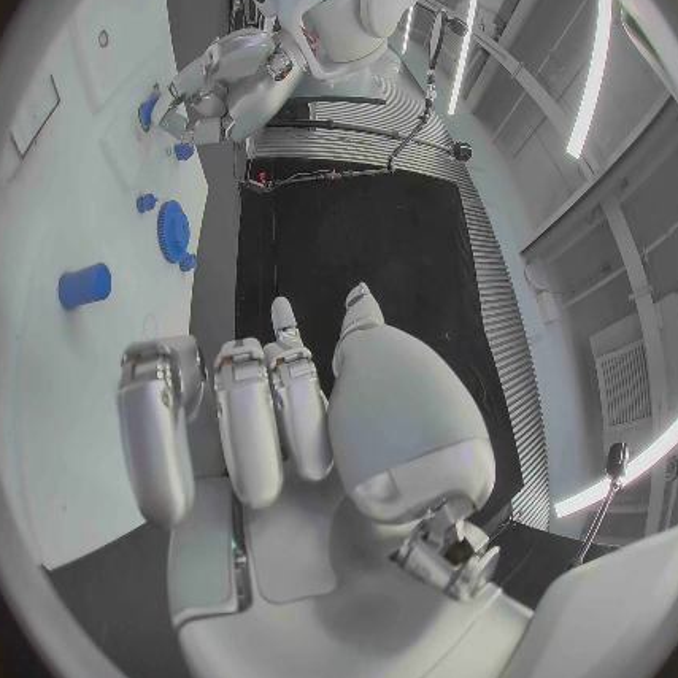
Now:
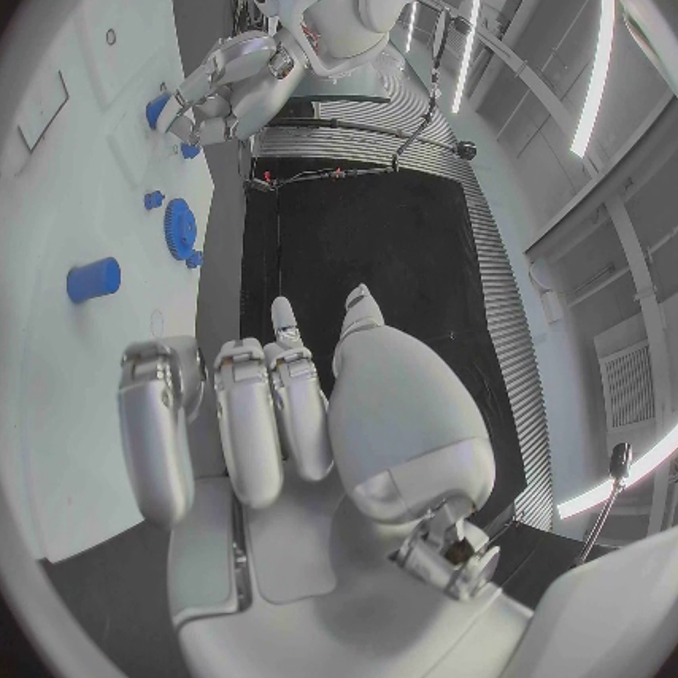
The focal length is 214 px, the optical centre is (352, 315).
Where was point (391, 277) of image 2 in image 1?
[387, 278]
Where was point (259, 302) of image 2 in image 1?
[255, 304]
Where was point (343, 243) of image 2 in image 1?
[339, 245]
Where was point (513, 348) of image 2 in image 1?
[510, 348]
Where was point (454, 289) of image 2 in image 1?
[450, 290]
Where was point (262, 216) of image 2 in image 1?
[258, 218]
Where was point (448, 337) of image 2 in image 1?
[444, 338]
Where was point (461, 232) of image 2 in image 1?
[457, 233]
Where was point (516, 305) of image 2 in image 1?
[513, 306]
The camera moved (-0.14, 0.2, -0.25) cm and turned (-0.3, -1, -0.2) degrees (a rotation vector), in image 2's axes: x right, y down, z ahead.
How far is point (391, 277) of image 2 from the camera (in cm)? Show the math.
In image 1: (387, 278)
Lens distortion: small
Without the rotation = (387, 278) rotated by (0.3, 1, 0.2) degrees = (391, 277)
Parallax in x = 391 - 391 = 0 px, too small to triangulate
Depth ≈ 100.9 cm
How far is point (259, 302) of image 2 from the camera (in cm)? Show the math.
In image 1: (255, 304)
Lens distortion: small
Without the rotation = (255, 304) rotated by (0.3, 1, 0.2) degrees = (259, 303)
Parallax in y = 303 - 302 = 1 px, too small to triangulate
Depth ≈ 80.0 cm
